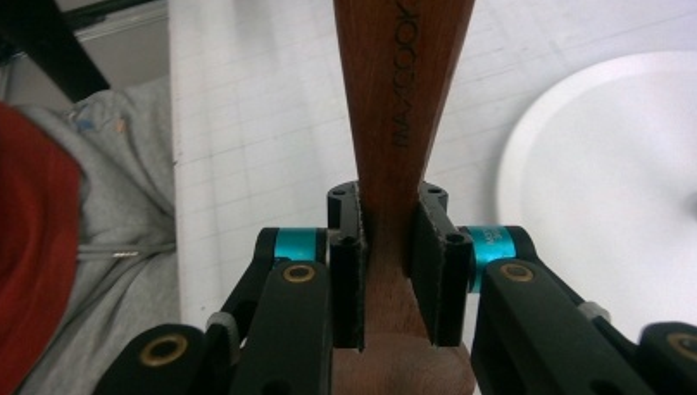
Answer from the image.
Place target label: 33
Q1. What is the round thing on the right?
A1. A white plate or lid

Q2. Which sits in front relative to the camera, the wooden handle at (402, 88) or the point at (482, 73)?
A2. wooden handle at (402, 88)

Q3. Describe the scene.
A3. A black two-fingered gripper with teal bands holds a brown wooden utensil marked with dark lettering. Beneath it is a white surface with faint grid lines, with a round white object to the right. At the left edge, someone in grey and red clothing is partly visible.

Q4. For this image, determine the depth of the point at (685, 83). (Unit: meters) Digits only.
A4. 0.219

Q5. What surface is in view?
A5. A white tabletop with faint grid lines

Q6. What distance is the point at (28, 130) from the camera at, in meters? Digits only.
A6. 0.342

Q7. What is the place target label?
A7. The place target label is 33.

